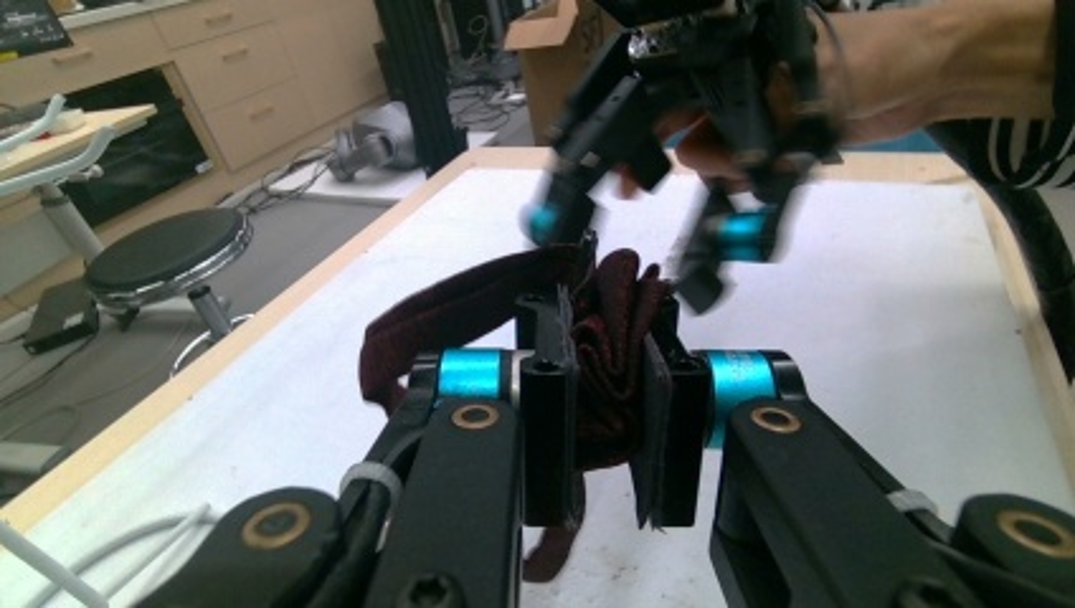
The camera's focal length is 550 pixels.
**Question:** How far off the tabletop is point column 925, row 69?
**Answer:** ~0.170 metres

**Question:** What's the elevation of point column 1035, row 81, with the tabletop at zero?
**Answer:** ~0.156 metres

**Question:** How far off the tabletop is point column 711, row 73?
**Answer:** ~0.187 metres

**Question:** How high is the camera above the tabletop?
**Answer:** ~0.246 metres

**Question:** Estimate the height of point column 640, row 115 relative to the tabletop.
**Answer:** ~0.172 metres

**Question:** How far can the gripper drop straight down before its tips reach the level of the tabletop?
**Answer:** ~0.173 metres

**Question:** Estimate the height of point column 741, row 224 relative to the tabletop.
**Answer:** ~0.157 metres

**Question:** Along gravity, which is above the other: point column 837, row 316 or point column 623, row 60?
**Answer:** Point column 623, row 60

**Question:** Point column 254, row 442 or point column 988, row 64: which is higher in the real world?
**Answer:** Point column 988, row 64

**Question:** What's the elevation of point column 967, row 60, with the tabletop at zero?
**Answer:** ~0.169 metres

